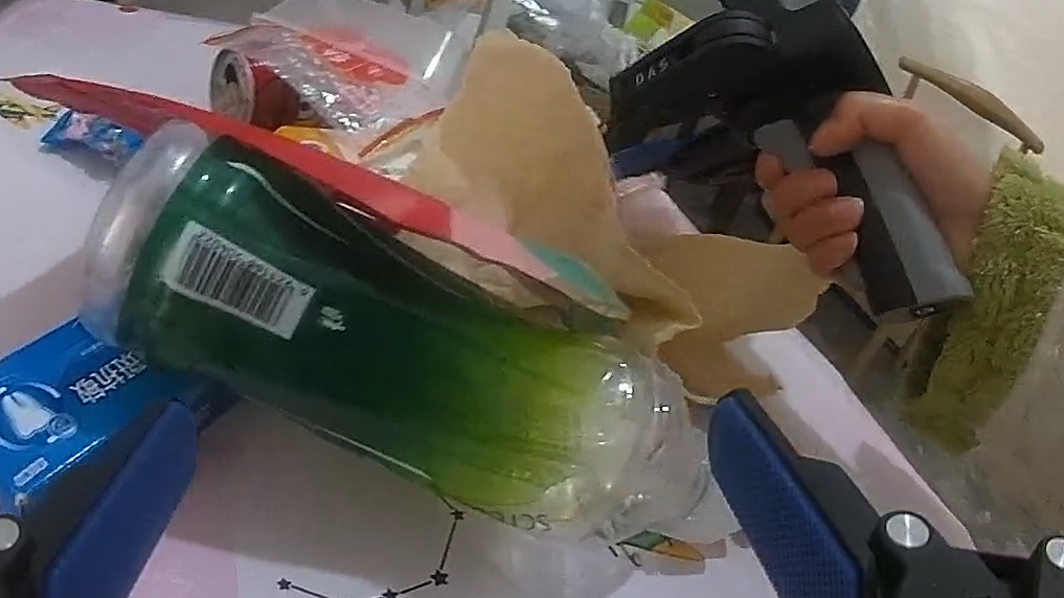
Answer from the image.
The green bottle @ (227,269) measures 55 mm across.
The depth of the green bottle @ (227,269) is 144 mm.
Between the red can @ (244,89) and the blue tissue pack @ (41,410), the one that comes first in depth is the blue tissue pack.
